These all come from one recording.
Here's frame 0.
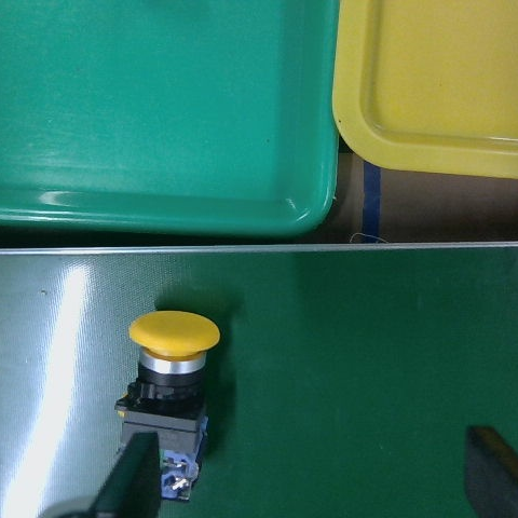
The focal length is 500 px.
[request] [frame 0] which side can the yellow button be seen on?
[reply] left
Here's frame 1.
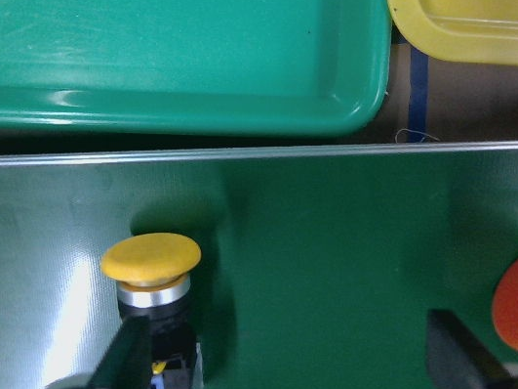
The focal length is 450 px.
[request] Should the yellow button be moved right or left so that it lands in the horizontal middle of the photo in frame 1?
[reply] right
